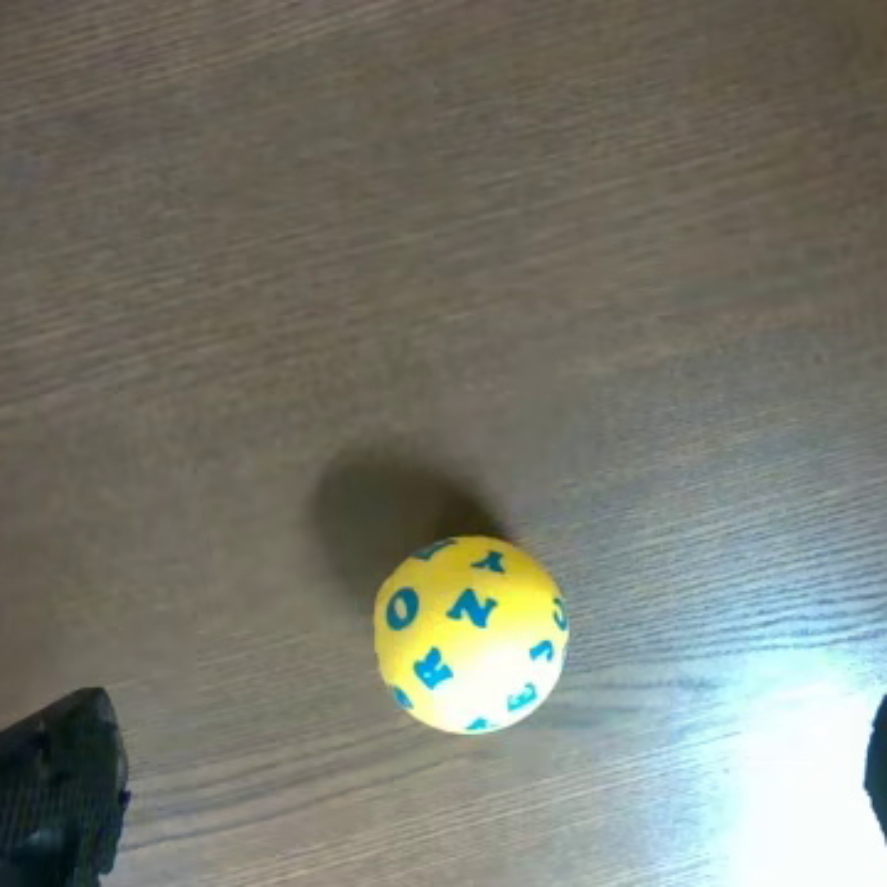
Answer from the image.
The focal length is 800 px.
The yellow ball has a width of 6 cm.
